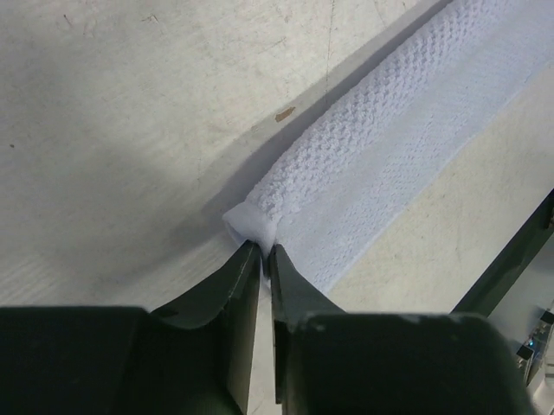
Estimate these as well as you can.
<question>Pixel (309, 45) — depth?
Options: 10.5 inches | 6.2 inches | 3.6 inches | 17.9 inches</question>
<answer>6.2 inches</answer>
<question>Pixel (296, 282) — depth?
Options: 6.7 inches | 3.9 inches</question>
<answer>3.9 inches</answer>
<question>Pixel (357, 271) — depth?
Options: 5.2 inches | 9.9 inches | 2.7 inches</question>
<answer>9.9 inches</answer>
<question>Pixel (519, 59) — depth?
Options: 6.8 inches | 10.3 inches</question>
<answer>10.3 inches</answer>
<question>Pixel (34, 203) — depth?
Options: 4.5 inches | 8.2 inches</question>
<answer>4.5 inches</answer>
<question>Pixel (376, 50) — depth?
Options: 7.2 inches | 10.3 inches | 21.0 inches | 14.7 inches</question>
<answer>7.2 inches</answer>
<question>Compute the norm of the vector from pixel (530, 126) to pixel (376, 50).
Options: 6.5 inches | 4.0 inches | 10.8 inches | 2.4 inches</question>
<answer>10.8 inches</answer>
